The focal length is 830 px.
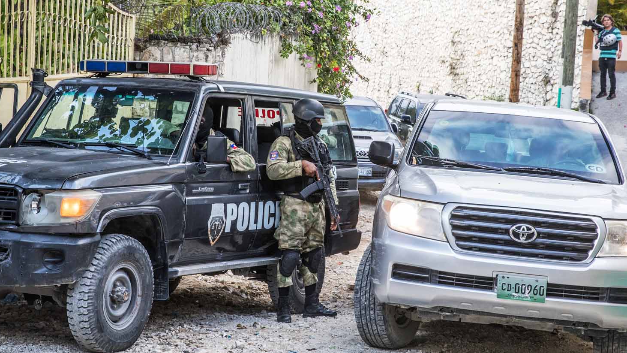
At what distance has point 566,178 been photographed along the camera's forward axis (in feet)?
19.8

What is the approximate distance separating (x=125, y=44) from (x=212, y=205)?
664cm

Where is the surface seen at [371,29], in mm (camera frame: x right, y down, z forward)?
(2503, -6315, 35825)

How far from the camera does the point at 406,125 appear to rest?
16.5 metres

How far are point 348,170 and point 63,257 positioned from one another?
11.4 ft

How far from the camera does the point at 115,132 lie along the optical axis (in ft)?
20.6

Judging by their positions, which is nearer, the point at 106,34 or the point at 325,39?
the point at 106,34

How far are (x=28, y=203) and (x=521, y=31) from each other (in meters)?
18.3

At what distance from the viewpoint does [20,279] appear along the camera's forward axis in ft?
16.7

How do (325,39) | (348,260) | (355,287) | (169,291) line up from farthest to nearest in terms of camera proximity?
1. (325,39)
2. (348,260)
3. (169,291)
4. (355,287)

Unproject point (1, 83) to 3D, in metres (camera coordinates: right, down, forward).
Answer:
(-3.49, -1.04, 9.28)

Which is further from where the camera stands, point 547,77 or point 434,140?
point 547,77

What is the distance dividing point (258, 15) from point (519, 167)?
9.94 meters

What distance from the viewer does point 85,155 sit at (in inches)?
229

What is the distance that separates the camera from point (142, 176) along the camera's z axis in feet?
18.7

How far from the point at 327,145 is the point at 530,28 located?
74.0ft

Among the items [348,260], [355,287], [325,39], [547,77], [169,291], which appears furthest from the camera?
[547,77]

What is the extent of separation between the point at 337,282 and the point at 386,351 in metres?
3.16

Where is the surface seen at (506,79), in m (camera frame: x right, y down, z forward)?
(6.80, -3.39, 29.37)

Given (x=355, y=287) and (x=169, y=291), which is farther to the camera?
(x=169, y=291)

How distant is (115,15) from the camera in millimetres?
11882

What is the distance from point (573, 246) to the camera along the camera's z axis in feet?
17.3

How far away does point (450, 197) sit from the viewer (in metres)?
5.44
